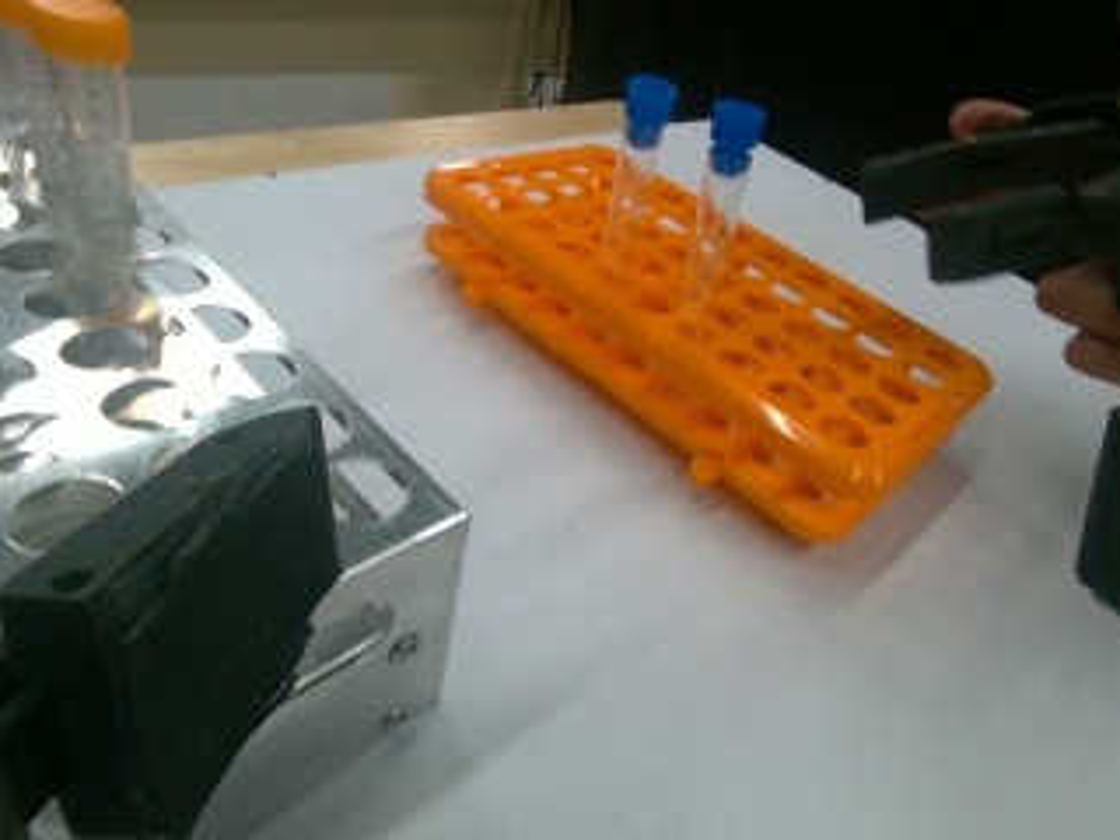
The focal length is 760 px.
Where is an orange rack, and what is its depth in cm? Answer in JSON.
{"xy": [803, 390], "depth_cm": 27.5}
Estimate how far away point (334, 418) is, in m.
0.18
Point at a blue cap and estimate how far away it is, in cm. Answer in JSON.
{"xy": [649, 89], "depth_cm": 25.1}
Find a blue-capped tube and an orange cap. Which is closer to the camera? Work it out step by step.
Blue-capped tube: pixel (736, 124), depth ≈ 23.7 cm
Orange cap: pixel (99, 33), depth ≈ 18.6 cm
Comparison: 18.6 < 23.7
Answer: orange cap
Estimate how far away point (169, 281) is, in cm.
20.2
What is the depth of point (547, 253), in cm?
31.1
